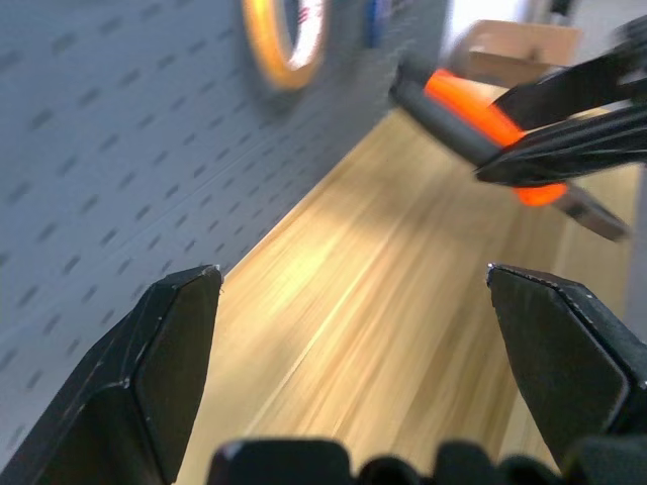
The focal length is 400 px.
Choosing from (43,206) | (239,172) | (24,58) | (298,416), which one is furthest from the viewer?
(239,172)

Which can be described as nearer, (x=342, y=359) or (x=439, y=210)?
(x=342, y=359)

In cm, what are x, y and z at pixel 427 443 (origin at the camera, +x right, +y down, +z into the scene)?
(6.3, 12.1, 23.9)

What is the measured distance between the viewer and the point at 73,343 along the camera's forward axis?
0.230 meters

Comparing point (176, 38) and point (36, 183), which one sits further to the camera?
point (176, 38)

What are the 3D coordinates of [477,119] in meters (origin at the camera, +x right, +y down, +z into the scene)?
(0.073, -0.058, 0.187)

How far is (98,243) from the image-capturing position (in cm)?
21.9

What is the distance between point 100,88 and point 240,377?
0.192 m

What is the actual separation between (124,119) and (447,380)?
0.249 meters

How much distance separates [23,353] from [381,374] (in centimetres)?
20.9

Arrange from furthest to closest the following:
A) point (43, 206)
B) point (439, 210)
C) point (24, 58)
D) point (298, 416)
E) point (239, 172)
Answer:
point (439, 210), point (239, 172), point (298, 416), point (43, 206), point (24, 58)

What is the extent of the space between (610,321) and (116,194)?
0.224 m

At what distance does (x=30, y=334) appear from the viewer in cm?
20.6

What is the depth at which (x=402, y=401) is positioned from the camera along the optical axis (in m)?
0.256

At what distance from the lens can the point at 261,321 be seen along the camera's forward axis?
0.299 m

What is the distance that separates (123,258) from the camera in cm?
23.7

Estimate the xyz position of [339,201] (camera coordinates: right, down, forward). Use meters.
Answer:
(0.015, -0.041, 0.387)

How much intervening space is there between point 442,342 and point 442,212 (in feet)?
0.454

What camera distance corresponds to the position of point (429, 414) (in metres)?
0.250

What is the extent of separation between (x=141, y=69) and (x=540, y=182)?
202 millimetres

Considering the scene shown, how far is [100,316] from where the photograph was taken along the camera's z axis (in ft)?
0.785

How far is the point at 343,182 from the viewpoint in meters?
0.408
